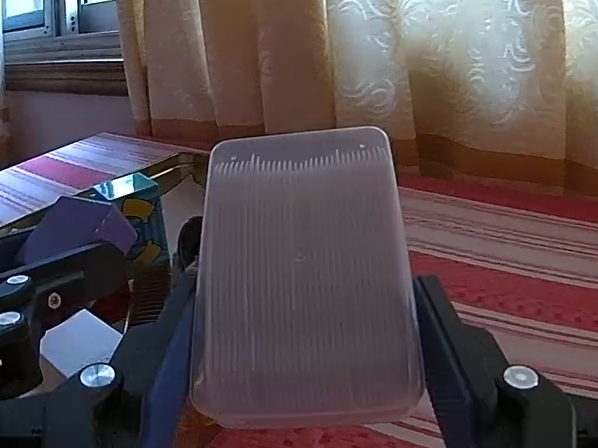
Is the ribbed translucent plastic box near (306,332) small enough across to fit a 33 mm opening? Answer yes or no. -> No
